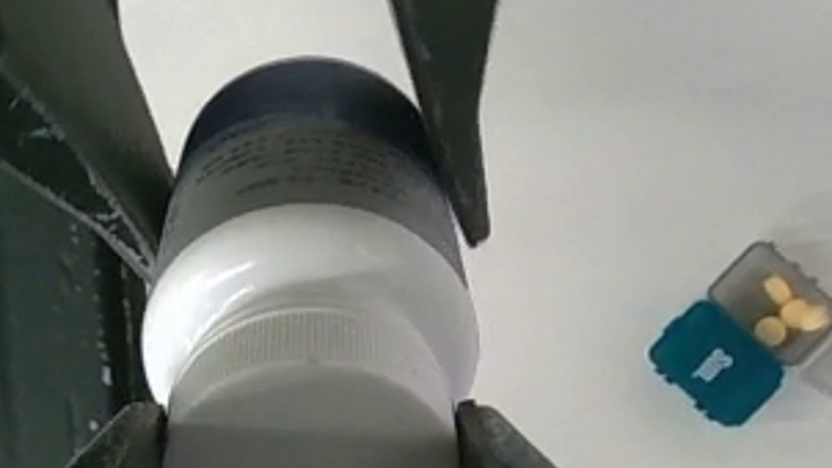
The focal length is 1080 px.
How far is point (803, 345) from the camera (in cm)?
36.1
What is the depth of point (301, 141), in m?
0.169
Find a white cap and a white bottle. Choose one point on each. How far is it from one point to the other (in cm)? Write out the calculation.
White cap: at (315, 436), depth ≈ 13.6 cm
White bottle: at (307, 312), depth ≈ 13.9 cm
Offset in the image plane ≈ 1.6 cm
Depth offset = 13.9 − 13.6 = 0.3 cm
Straight-line distance = √(offset in the image plane² + depth offset²) = √(1.6² + 0.3²) = 1.6 cm
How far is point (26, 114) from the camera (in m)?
0.152
